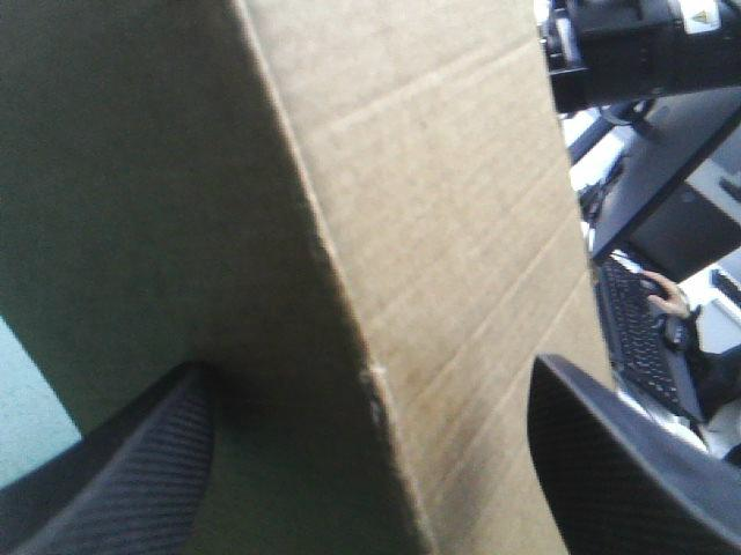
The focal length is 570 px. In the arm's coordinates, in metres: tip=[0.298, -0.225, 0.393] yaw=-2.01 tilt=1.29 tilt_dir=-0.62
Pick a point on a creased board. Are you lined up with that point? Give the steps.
Creased board: pixel (440, 230)
Where the gripper would land if lowered vertically: (373, 399)
Error right in the image: about -0.001 m
Error up in the image: about 0.024 m
Image right, in the arm's axes = (cos(yaw), sin(yaw)) = (cos(-2.01), sin(-2.01)) = (-0.425, -0.905)
Image up, in the arm's axes = (-sin(yaw), cos(yaw)) = (0.905, -0.425)
Move = error right * image right + error up * image up = -0.001 * (-0.425, -0.905) + 0.024 * (0.905, -0.425) = (0.022, -0.009) m
Target = tip + move = (0.298, -0.225) + (0.022, -0.009) = (0.320, -0.234) m
Distance to move = sqrt(0.022^2 + (-0.009)^2) = 0.024 m
Lined up (within 0.02 m)? 0.024 >= 0.02, so no
